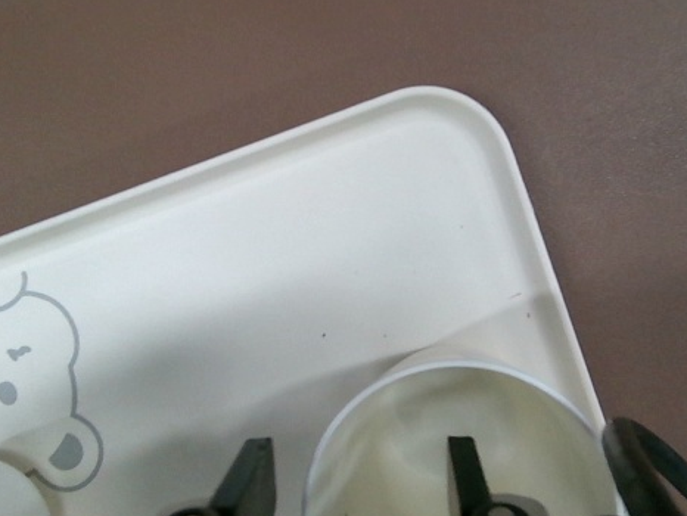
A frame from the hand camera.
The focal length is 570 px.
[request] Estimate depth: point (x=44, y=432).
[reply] 24.1 cm.
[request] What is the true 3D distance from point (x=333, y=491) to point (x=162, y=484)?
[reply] Approximately 9.4 cm.
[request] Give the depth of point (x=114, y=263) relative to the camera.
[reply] Around 23.5 cm.
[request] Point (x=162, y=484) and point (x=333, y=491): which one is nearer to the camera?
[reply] Point (x=333, y=491), I think.
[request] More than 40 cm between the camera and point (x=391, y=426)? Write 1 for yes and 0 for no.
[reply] 0
